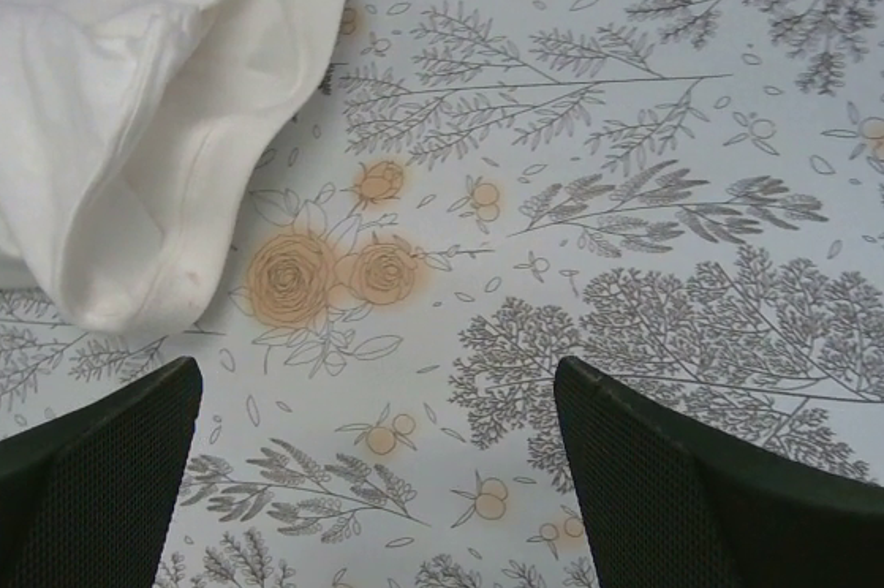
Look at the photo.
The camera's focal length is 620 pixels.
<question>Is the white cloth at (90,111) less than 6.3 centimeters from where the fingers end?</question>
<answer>No</answer>
